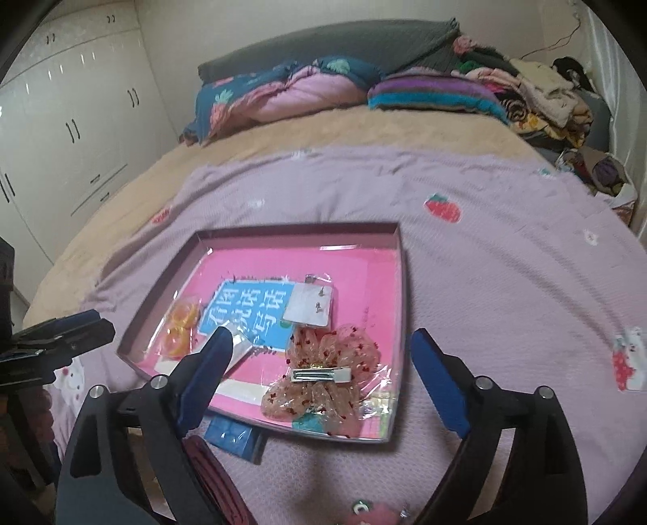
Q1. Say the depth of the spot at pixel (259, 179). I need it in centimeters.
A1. The depth of the spot at pixel (259, 179) is 49.7 cm.

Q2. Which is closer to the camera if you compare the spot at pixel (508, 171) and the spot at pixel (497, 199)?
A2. When the spot at pixel (508, 171) and the spot at pixel (497, 199) are compared by distance to the camera, the closer is the spot at pixel (497, 199).

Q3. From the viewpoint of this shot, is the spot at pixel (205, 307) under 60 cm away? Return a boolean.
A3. true

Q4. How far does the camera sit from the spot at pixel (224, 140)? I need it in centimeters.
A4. The spot at pixel (224, 140) lies at roughly 105.7 cm from the camera.

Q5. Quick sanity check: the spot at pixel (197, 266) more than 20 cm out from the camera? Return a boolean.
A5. true

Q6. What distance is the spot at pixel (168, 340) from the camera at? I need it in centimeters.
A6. The spot at pixel (168, 340) sits 24.2 cm from the camera.

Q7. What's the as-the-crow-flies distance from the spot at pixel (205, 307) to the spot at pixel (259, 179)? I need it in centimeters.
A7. The straight-line distance between the spot at pixel (205, 307) and the spot at pixel (259, 179) is 31.9 cm.

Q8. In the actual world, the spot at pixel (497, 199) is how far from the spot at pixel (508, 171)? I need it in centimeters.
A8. The straight-line distance between the spot at pixel (497, 199) and the spot at pixel (508, 171) is 14.9 cm.

